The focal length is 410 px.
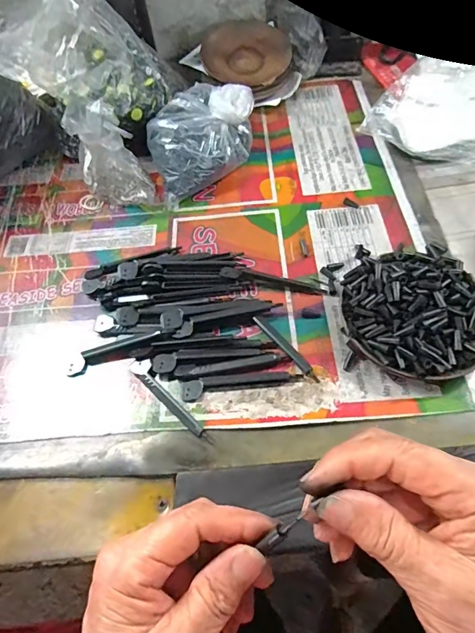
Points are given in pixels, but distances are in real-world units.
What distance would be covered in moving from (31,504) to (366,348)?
0.259 m

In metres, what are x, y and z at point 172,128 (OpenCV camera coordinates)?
(-0.068, -0.198, 0.428)

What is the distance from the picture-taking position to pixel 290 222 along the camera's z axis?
0.405 m

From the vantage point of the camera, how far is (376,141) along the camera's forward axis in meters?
0.465

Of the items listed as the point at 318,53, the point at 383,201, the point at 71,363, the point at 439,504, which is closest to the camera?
the point at 439,504

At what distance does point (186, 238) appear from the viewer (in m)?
0.403

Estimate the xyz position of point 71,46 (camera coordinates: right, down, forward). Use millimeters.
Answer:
(-161, -262, 394)

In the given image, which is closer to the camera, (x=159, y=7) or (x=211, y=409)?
(x=211, y=409)

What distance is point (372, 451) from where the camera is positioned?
172 mm

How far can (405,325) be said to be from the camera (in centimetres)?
30.1

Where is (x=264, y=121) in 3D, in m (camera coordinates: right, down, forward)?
(0.034, -0.245, 0.510)

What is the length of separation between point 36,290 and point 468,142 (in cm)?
47.3

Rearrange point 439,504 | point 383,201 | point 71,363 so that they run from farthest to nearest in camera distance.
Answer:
point 383,201, point 71,363, point 439,504

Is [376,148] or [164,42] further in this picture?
[164,42]

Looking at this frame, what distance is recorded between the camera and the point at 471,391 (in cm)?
29.6

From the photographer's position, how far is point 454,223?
0.393m

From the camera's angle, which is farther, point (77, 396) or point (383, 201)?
point (383, 201)

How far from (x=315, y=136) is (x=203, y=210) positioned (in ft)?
0.567

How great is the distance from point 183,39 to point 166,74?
0.496 ft

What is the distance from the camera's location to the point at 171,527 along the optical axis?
0.619ft

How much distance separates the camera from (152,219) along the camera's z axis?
42.6cm

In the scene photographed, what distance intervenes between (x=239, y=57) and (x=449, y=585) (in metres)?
0.600

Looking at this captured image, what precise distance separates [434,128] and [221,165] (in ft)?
0.807
